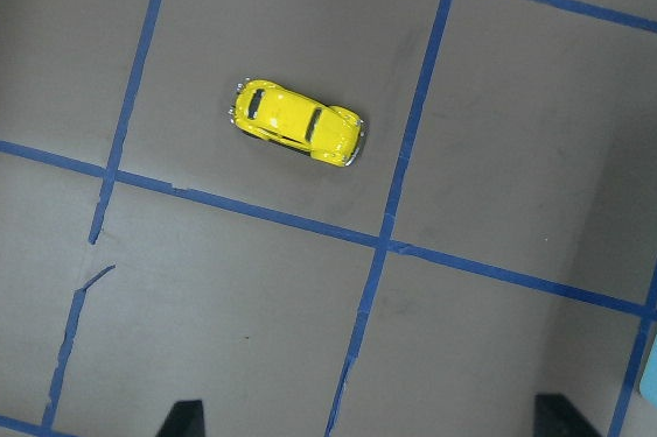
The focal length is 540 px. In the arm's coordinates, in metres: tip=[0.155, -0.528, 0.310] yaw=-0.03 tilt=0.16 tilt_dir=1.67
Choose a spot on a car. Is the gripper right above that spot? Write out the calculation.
Car: at (270, 113)
Where the gripper would land: (348, 296)
Offset right in the picture ~ -0.063 m
Offset up in the picture ~ 0.156 m
Picture right, in the arm's axes = (cos(yaw), sin(yaw)) = (cos(-0.03), sin(-0.03)) = (1.000, -0.030)
Picture up, in the arm's axes = (-sin(yaw), cos(yaw)) = (0.030, 1.000)
Move = offset right * picture right + offset up * picture up = -0.063 * (1.000, -0.030) + 0.156 * (0.030, 1.000) = (-0.058, 0.158) m
New position = tip + move = (0.155, -0.528) + (-0.058, 0.158) = (0.097, -0.370) m
Length of the move = sqrt((-0.058)**2 + 0.158**2) = 0.168 m
Lined up (within 0.02 m)? 0.168 >= 0.02, so no
